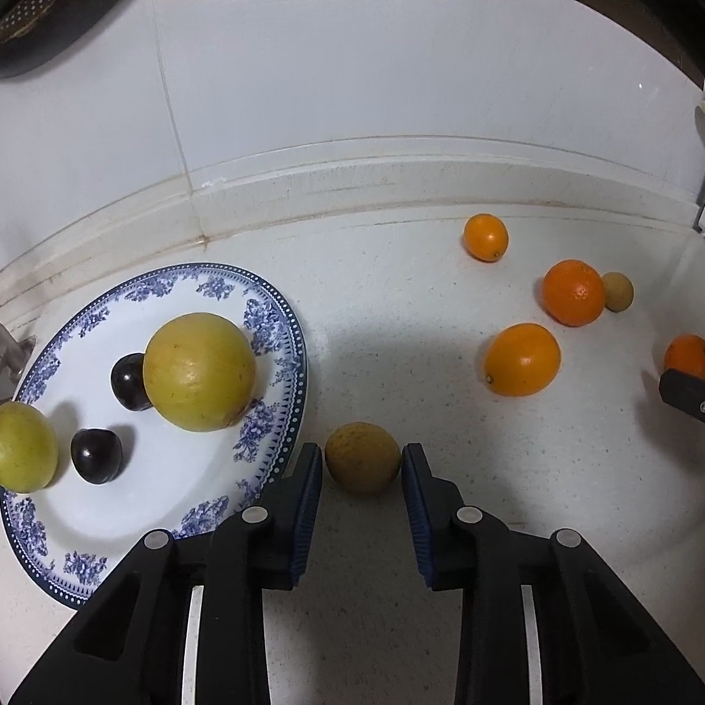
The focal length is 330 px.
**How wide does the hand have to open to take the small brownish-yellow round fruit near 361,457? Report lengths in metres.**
Approximately 0.027 m

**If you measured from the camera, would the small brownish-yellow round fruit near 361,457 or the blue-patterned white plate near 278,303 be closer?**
The small brownish-yellow round fruit

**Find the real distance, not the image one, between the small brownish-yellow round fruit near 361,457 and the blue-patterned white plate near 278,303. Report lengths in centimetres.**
Approximately 9.9 cm

